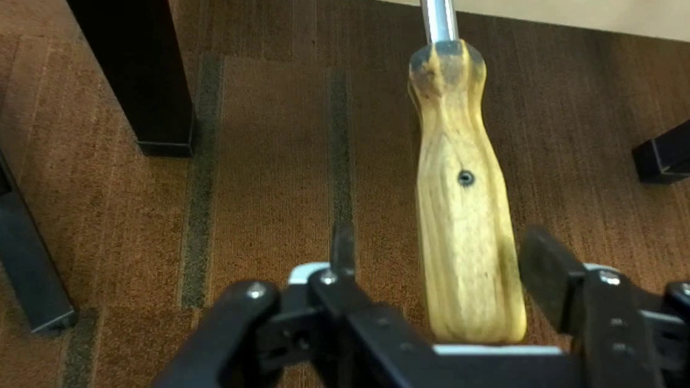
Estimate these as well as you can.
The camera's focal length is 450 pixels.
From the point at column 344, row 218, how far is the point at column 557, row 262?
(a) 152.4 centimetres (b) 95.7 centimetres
b
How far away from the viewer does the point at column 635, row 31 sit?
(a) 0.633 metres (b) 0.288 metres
a
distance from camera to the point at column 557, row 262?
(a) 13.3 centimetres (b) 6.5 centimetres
a
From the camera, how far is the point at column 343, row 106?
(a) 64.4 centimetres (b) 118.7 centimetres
b
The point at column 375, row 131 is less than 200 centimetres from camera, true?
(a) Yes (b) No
a
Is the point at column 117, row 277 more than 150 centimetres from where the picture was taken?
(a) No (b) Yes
a
